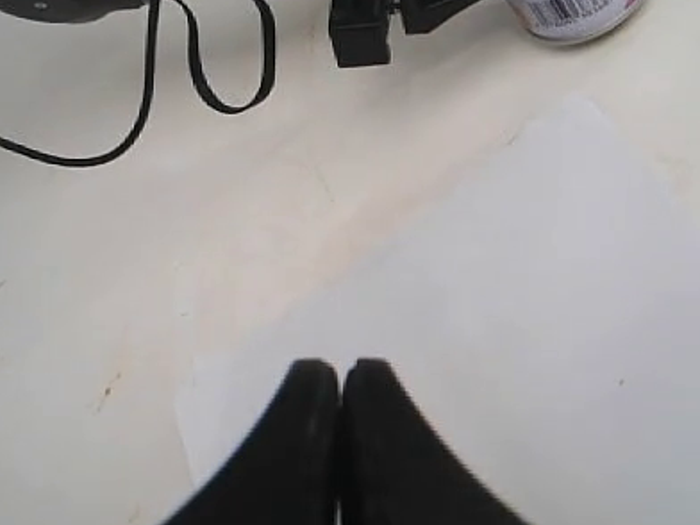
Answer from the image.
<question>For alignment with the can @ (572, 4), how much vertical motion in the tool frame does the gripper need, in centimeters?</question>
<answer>3.2 cm up</answer>
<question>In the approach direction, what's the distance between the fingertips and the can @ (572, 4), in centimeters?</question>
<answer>Approximately 26.2 cm</answer>
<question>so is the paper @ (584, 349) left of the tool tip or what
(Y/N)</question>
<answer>N</answer>
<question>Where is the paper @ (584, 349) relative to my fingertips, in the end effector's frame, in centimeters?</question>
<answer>9.0 cm right, 7.6 cm down and 17.2 cm forward</answer>
